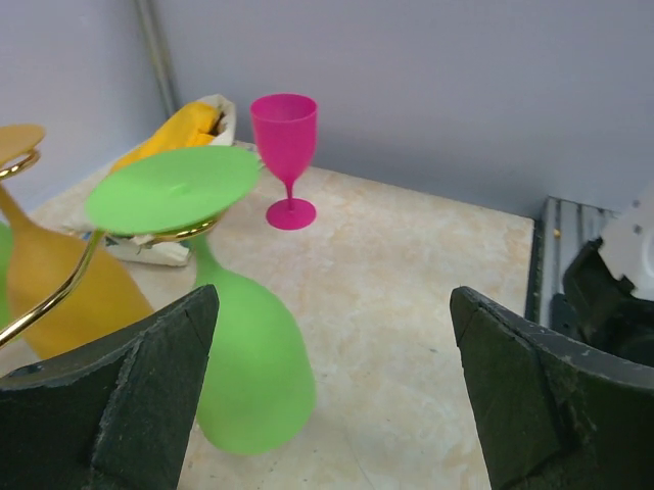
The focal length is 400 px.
Would you say point (x=435, y=90) or point (x=9, y=133) is farther from the camera? Tell me briefly. -> When point (x=435, y=90) and point (x=9, y=133) are compared by camera distance, the farther is point (x=435, y=90).
For my depth test, please say which of point (x=414, y=222) and point (x=78, y=353) is the farther object. Tell me briefly. -> Between point (x=414, y=222) and point (x=78, y=353), the one lying at greater depth is point (x=414, y=222).
am i right that point (x=129, y=247) is further from camera than point (x=277, y=218) -> No
Report the depth value at point (x=436, y=323). Tell me briefly. -> In this image, the depth of point (x=436, y=323) is roughly 448 millimetres.
